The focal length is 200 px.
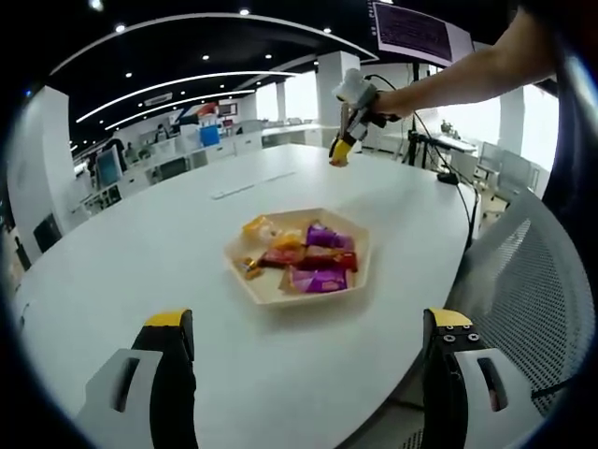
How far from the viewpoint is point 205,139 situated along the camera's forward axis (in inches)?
81.91

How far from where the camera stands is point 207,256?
0.307 m

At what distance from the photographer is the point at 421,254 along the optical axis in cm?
28.2

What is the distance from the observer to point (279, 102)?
5197mm

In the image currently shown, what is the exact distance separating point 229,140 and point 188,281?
2407 mm

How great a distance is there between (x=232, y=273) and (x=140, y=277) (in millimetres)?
193

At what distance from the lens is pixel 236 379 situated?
0.462ft

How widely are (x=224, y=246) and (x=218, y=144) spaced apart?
226.6 centimetres

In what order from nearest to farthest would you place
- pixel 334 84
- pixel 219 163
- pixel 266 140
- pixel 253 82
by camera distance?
pixel 219 163
pixel 266 140
pixel 334 84
pixel 253 82

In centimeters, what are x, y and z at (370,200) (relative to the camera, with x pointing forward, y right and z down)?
(46.1, 15.5, -6.4)

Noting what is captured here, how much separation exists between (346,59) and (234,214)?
15.526ft

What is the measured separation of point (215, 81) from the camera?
14.862ft

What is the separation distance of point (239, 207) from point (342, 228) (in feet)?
0.892

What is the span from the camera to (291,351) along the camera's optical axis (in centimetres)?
17.2

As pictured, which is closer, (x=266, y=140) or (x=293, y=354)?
(x=293, y=354)

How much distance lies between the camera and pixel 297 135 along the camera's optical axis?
313.4 cm

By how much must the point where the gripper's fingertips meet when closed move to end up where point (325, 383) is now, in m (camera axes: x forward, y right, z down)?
(0.015, 0.020, 0.093)

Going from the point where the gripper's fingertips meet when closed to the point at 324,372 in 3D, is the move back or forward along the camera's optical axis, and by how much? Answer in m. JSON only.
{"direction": "forward", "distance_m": 0.025}

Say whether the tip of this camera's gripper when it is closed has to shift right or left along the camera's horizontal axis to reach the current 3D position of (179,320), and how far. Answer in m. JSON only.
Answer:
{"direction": "left", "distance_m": 0.068}

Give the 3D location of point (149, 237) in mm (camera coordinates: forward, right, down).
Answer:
(371, -388, 25)

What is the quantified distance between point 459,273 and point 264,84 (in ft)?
22.858

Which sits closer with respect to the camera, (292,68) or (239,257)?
(239,257)

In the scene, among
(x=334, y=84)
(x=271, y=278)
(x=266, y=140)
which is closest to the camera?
(x=271, y=278)

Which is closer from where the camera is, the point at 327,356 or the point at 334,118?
the point at 327,356

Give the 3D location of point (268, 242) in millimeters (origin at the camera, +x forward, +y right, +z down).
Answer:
(306, -60, 25)

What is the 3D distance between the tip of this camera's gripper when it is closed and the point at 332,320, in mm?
100

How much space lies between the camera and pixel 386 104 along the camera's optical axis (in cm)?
31.4
